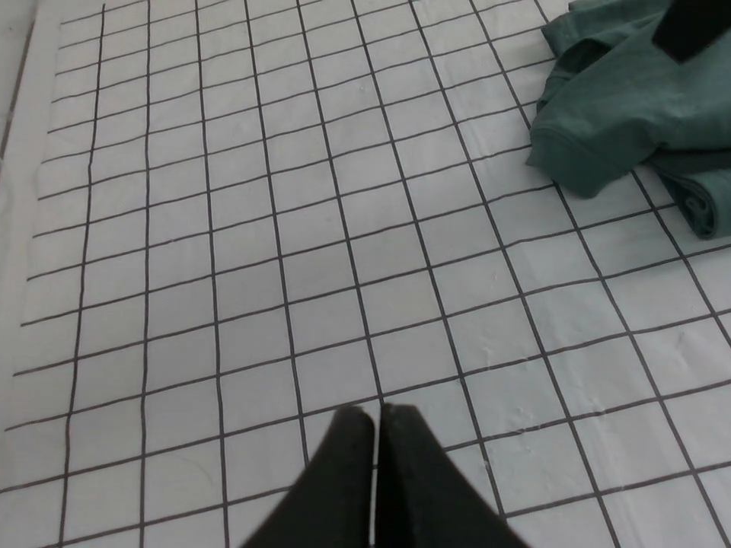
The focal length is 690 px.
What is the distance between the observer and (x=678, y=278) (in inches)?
15.67

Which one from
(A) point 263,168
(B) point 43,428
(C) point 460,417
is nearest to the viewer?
(C) point 460,417

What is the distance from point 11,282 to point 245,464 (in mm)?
245

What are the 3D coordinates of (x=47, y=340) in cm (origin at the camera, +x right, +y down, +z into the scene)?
(-21.4, 4.5, 46.3)

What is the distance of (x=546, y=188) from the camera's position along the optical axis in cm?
45.2

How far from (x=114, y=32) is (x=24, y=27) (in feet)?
0.45

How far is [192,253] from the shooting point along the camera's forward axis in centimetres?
48.0

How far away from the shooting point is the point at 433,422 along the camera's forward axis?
37.5cm

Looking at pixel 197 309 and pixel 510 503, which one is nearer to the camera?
pixel 510 503

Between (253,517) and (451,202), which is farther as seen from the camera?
(451,202)

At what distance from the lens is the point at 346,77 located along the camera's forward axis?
0.55m

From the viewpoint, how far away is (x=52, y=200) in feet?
1.77

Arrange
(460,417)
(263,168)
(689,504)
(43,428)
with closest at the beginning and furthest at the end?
(689,504) → (460,417) → (43,428) → (263,168)

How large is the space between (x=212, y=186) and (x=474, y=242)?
0.666 ft

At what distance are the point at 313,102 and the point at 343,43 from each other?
0.229ft

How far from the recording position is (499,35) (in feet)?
1.79

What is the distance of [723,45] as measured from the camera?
427mm

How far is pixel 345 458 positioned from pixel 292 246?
1.237ft

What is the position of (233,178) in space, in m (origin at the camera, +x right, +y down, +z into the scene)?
(-0.099, -0.071, 0.514)

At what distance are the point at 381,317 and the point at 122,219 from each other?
22.3 cm

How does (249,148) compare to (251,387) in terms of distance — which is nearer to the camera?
(251,387)

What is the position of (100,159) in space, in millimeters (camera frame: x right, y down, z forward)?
(-213, -93, 557)

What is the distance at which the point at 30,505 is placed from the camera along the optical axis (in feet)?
1.29
